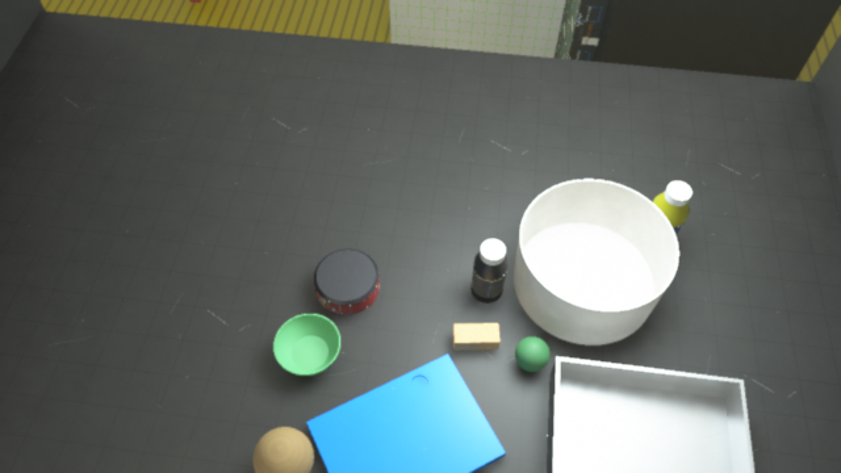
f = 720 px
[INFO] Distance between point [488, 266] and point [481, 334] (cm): 8.7 centimetres
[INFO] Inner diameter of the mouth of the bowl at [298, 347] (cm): 7.9 centimetres
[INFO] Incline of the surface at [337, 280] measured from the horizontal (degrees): 0 deg
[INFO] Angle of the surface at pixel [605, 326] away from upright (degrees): 2 deg
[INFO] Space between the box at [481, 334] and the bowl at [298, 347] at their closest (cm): 14.1 centimetres
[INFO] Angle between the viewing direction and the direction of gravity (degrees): 34 deg
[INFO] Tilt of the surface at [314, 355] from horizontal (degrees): 0 deg
